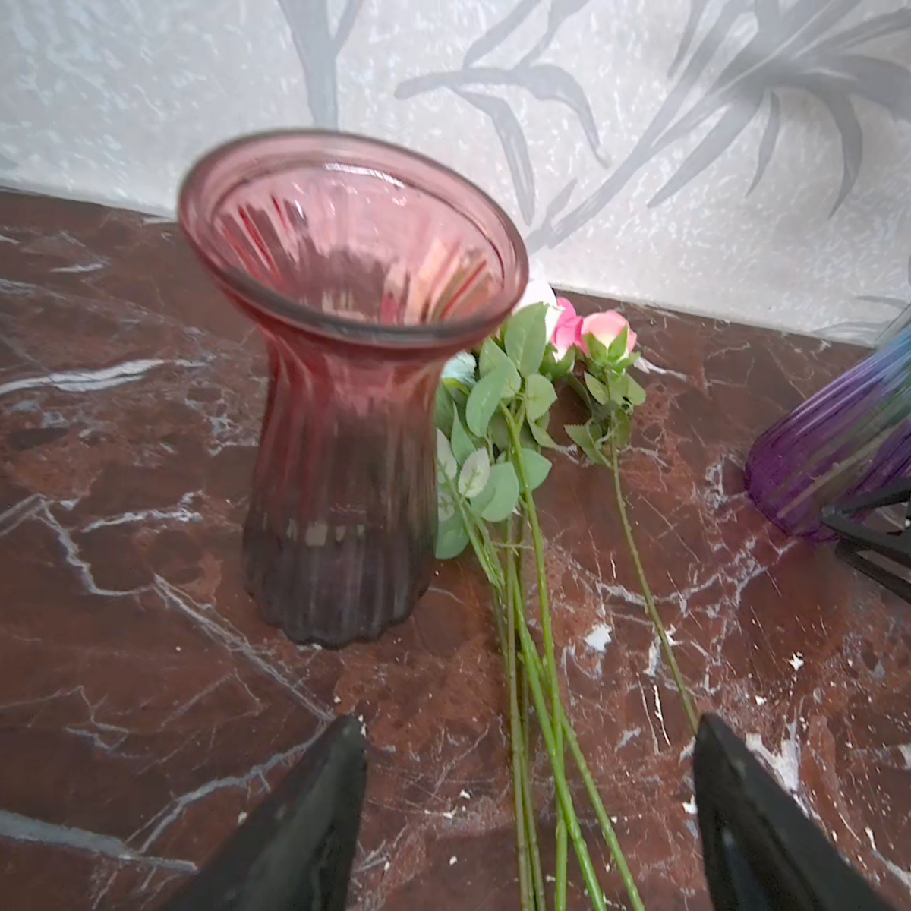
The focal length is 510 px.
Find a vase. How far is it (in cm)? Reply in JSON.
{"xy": [364, 254], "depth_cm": 19.2}
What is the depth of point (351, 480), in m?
0.190
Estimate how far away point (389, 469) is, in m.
0.196
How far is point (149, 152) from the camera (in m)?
0.448
